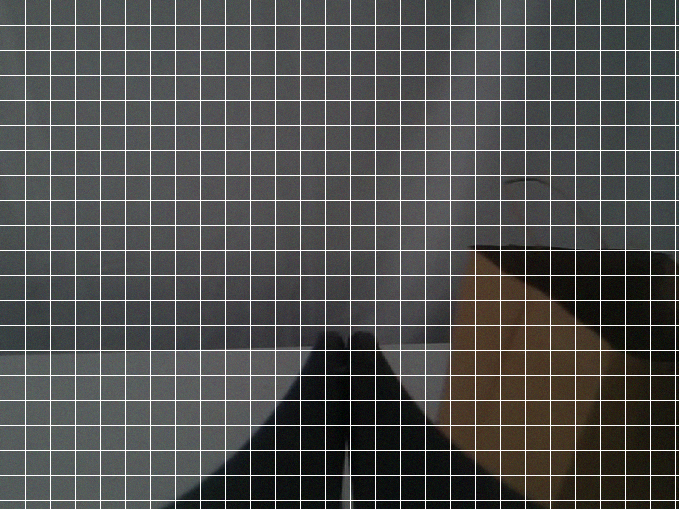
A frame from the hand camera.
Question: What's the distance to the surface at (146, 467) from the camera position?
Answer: 0.527 m

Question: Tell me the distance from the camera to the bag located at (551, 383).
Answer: 0.307 m

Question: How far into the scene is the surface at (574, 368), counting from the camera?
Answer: 0.293 m

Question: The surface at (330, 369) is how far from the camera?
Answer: 0.096 m

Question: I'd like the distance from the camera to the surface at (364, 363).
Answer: 0.098 m

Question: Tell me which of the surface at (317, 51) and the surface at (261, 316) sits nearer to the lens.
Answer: the surface at (317, 51)

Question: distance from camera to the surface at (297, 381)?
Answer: 0.093 m

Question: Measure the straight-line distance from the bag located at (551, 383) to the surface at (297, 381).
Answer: 0.259 m

